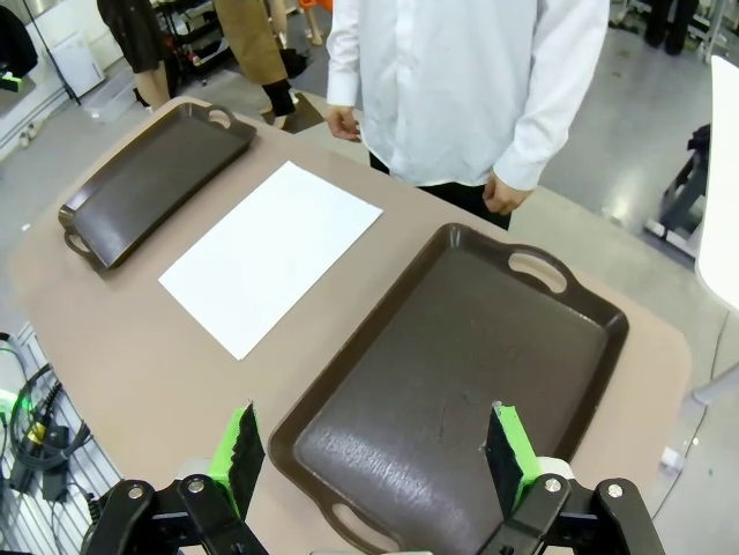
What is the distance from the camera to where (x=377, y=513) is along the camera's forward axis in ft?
1.316

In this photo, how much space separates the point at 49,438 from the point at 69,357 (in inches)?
8.96

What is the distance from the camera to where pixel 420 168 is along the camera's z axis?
0.768 m

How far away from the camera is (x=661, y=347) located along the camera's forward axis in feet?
1.499

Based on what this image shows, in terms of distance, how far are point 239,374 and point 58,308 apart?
0.406m

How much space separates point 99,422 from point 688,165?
2375 mm

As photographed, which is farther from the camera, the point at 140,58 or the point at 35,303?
the point at 140,58

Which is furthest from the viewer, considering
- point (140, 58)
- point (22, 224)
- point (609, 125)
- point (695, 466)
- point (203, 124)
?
point (22, 224)

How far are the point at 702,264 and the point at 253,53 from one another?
79.80 inches

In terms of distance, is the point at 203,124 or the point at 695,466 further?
the point at 695,466

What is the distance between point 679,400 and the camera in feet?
1.373

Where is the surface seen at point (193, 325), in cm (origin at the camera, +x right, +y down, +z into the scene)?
(-25.1, 4.8, 54.8)

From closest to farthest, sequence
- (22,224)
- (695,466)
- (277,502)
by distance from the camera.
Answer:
1. (277,502)
2. (695,466)
3. (22,224)

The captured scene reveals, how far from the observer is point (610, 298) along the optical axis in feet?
1.624

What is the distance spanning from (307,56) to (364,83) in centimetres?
229.9

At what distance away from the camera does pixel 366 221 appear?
0.609m

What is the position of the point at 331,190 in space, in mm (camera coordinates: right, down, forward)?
(-64, -160, 648)

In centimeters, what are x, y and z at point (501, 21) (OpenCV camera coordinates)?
(18.7, -38.8, 49.3)

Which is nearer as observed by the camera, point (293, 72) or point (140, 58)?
point (140, 58)

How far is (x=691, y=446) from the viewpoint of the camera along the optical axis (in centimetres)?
112.6

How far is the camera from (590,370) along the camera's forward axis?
1.479ft

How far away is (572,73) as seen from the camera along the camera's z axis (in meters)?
0.513

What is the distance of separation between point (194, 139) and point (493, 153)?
1.945ft
